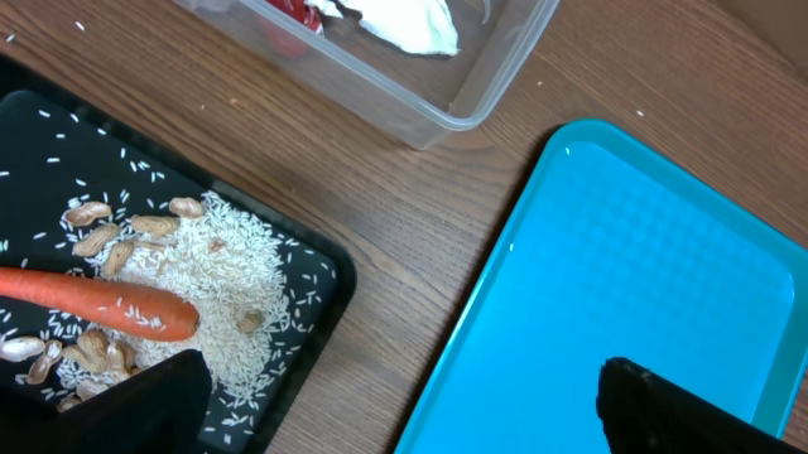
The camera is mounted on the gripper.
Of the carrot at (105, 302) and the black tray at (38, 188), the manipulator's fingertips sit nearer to the carrot.
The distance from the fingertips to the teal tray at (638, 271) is thirteen inches.
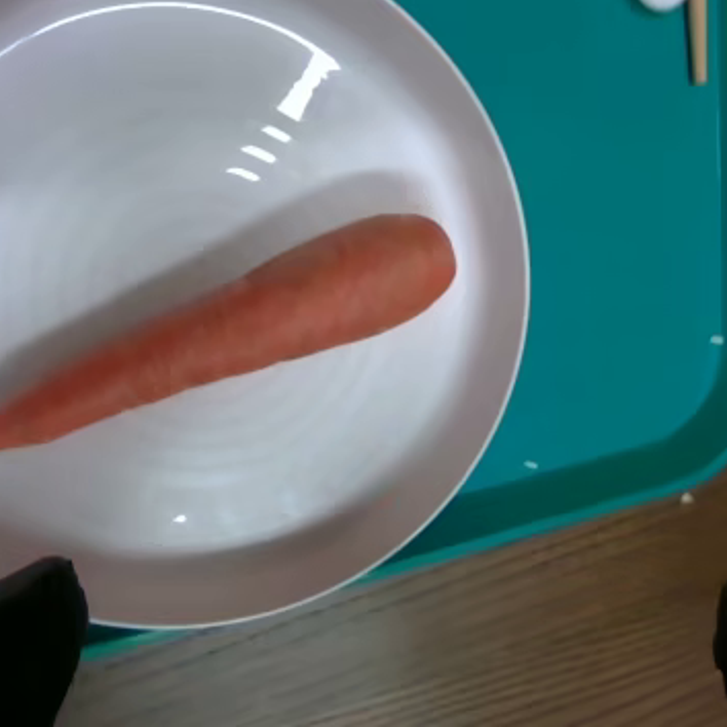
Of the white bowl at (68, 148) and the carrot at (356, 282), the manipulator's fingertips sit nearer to the carrot.
